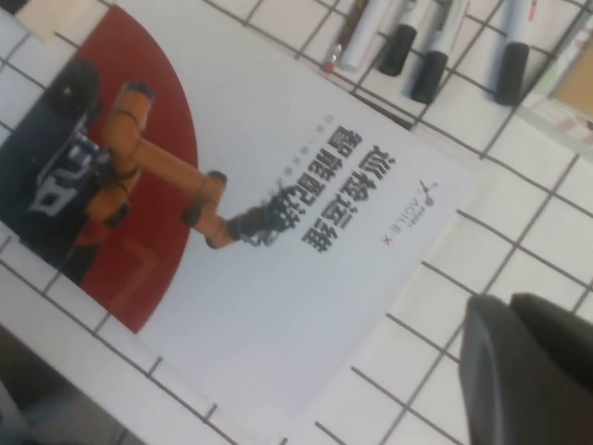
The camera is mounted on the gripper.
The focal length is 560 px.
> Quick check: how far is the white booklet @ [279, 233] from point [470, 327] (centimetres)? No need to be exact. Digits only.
26
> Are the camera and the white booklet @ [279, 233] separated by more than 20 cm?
yes
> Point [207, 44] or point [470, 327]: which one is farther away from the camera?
point [207, 44]
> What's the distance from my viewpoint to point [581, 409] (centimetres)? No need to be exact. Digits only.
7
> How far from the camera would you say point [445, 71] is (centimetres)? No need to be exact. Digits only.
38
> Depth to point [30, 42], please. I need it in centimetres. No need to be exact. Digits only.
43
